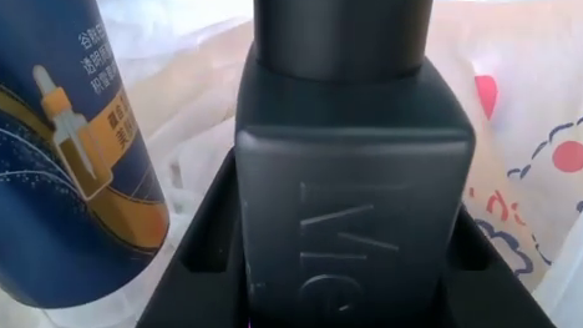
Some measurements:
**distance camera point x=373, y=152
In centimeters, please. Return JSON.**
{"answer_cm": 5.8}

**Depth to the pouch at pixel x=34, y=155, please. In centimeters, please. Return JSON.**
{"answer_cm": 10.3}

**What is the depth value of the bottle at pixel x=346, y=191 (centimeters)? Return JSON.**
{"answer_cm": 6.1}

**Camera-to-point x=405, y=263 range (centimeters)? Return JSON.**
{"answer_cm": 6.9}

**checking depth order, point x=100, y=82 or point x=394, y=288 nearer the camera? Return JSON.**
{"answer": "point x=394, y=288"}

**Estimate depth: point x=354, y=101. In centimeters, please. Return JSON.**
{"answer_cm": 6.3}

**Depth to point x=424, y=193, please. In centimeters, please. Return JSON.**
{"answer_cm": 6.2}

